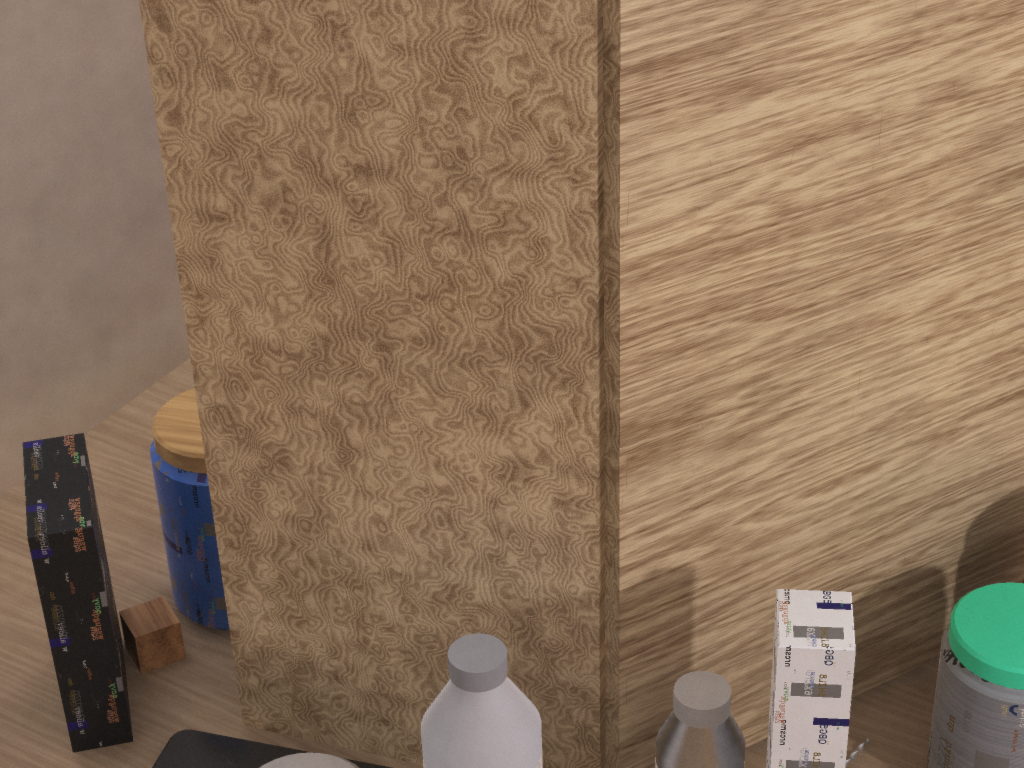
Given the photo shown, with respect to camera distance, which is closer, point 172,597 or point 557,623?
point 557,623

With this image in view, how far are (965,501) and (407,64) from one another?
18.00 inches

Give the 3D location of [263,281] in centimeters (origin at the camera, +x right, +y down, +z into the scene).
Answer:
(-12.6, -5.2, 98.1)

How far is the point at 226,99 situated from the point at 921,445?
438 millimetres

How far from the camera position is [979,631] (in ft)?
3.442

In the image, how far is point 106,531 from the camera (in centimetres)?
133.6

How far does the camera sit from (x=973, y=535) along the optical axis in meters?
1.157

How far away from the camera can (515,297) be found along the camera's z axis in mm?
936

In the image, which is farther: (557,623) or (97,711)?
(97,711)

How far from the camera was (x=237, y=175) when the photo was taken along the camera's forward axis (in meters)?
0.951

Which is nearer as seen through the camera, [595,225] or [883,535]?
[595,225]

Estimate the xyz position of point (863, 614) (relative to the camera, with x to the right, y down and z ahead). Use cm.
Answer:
(20.7, 13.6, 113.6)

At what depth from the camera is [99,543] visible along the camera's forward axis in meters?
1.122

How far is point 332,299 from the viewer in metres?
0.973

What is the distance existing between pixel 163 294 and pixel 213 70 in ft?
2.363

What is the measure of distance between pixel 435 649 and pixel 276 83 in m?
0.344

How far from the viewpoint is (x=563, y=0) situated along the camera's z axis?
84.4cm

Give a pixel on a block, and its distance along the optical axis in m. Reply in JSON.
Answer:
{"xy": [152, 634], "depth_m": 1.201}
